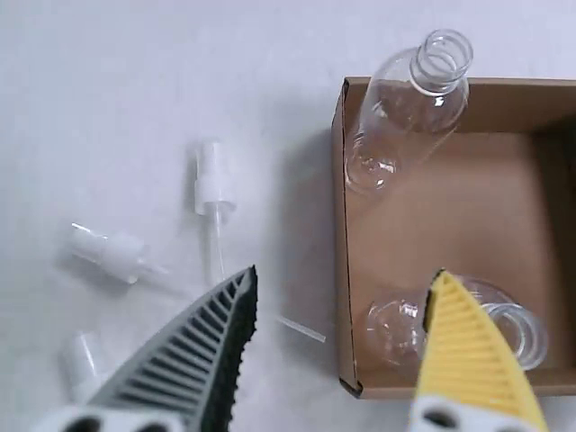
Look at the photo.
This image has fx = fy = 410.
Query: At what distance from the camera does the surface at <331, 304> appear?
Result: 8.7 inches
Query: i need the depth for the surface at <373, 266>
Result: 8.9 inches
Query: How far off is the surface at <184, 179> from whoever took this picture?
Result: 9.0 inches
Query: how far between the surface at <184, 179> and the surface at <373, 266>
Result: 4.6 inches
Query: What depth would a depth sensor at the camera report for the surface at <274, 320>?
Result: 8.6 inches
